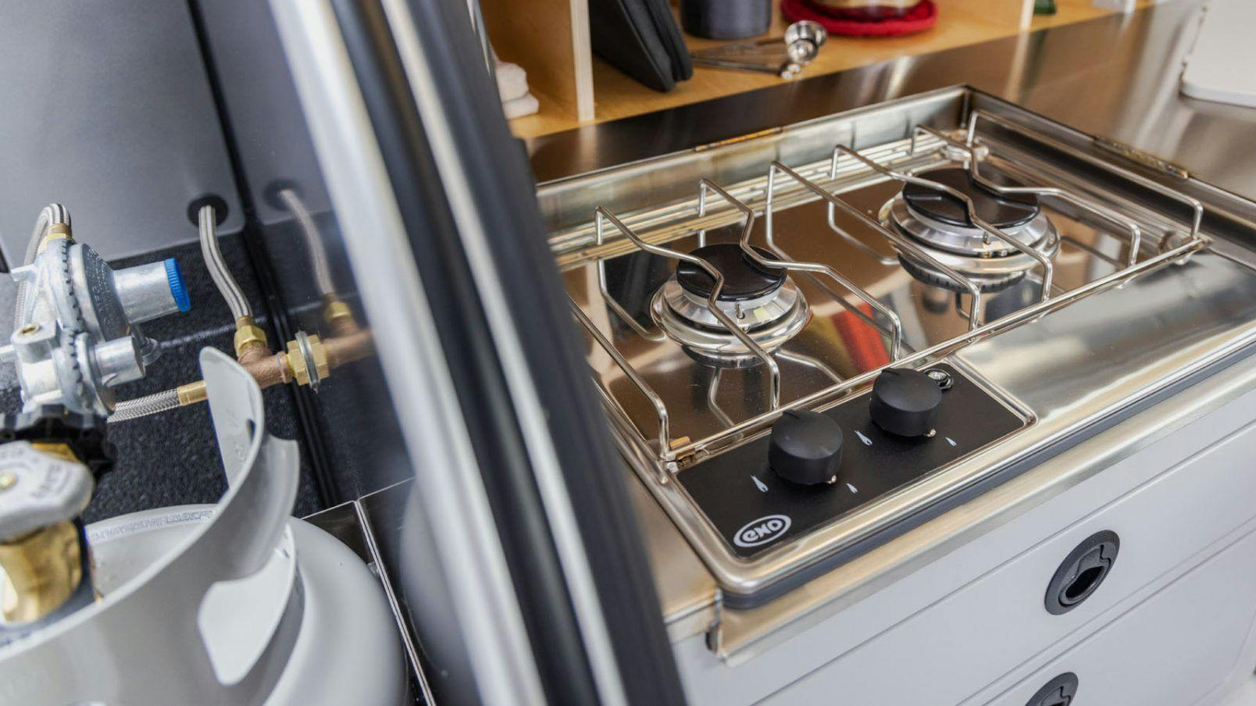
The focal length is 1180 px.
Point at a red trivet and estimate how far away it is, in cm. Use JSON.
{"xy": [859, 26], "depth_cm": 118.5}
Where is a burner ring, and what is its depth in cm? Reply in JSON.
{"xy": [968, 249], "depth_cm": 86.0}
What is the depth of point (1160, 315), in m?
0.805
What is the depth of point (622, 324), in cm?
79.6
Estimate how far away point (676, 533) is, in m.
0.652
